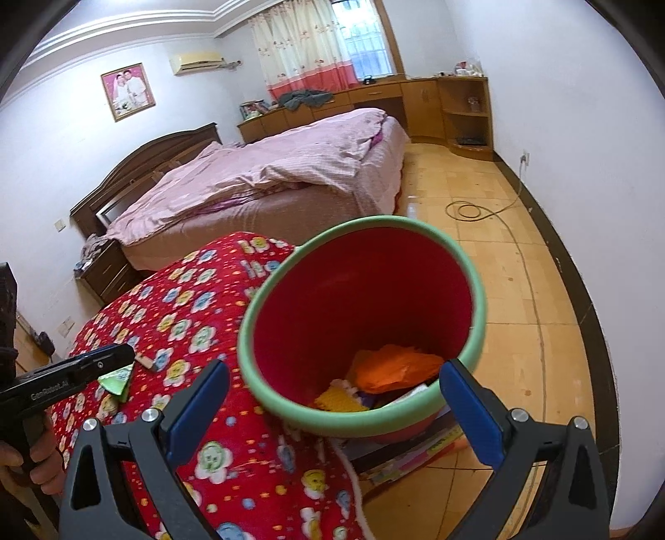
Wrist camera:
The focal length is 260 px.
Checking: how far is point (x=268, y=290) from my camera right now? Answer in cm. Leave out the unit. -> 29.5
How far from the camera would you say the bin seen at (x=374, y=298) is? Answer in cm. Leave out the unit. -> 36.0
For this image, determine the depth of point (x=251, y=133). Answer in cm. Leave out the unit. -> 303.0
